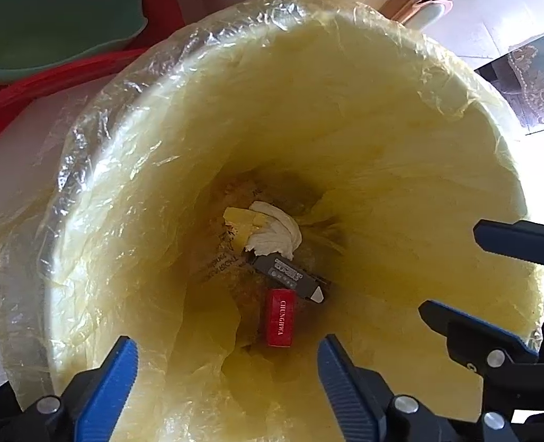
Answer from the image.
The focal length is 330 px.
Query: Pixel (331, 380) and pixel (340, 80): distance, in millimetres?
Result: About 131 mm apart.
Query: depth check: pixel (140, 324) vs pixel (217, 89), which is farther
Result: My answer is pixel (140, 324).
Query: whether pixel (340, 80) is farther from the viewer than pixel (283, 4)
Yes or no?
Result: yes
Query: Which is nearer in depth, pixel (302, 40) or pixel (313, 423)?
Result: I'd say pixel (302, 40).
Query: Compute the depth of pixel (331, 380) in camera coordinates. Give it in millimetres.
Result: About 98 mm.
